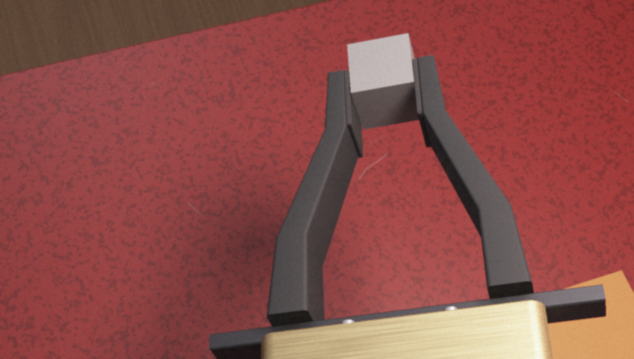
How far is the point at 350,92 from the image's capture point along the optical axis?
416 millimetres

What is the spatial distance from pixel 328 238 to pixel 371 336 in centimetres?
5.9

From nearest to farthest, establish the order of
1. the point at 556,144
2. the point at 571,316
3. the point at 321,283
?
1. the point at 571,316
2. the point at 321,283
3. the point at 556,144

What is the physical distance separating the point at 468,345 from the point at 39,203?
0.293 meters

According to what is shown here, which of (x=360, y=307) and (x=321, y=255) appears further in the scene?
(x=360, y=307)

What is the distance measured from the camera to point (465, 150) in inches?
15.27

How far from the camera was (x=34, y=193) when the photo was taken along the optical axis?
568mm

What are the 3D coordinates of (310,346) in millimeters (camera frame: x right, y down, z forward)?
(-2, 54, 358)

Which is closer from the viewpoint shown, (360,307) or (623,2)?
(360,307)

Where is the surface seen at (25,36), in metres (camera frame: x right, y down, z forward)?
(-0.427, -0.210, 1.619)

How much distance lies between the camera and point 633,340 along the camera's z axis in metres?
0.540

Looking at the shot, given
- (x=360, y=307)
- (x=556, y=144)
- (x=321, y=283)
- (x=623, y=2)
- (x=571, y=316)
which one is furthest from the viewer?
(x=623, y=2)

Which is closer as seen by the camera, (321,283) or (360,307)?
(321,283)

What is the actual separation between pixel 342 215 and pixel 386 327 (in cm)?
21.9

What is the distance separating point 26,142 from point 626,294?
0.319 metres

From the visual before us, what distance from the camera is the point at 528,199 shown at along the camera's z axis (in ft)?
1.913

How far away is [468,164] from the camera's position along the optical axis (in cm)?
38.4

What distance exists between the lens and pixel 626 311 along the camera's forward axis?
21.57 inches

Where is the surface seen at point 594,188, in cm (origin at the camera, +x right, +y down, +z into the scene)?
(14.8, 0.5, 58.9)

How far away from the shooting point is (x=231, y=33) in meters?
0.625

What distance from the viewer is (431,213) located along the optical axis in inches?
22.66

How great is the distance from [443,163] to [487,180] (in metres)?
0.030

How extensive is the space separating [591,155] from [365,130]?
12.3cm
